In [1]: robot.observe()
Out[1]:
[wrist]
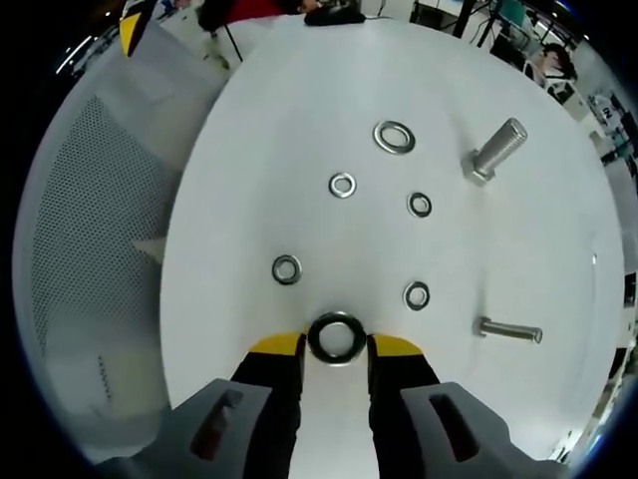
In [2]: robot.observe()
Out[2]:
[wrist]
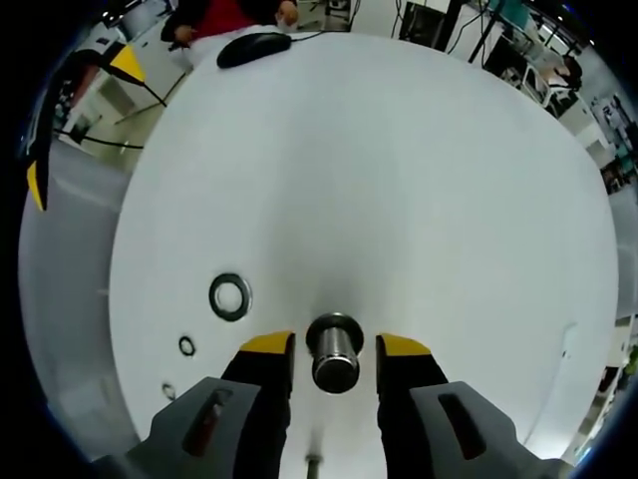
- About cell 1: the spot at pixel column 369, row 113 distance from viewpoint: 15.6 centimetres.
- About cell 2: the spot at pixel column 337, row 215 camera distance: 14.8 centimetres.
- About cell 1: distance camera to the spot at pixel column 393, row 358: 8.1 centimetres.
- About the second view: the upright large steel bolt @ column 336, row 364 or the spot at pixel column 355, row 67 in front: The upright large steel bolt @ column 336, row 364.
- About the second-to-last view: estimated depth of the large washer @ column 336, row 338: 12.1 centimetres.
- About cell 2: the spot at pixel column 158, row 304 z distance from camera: 13.8 centimetres.
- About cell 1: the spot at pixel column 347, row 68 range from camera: 17.4 centimetres.
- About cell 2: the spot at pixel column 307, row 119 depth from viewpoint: 16.7 centimetres.
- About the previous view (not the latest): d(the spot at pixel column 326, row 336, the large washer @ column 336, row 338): 0.6 centimetres.
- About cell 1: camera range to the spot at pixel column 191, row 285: 13.0 centimetres.
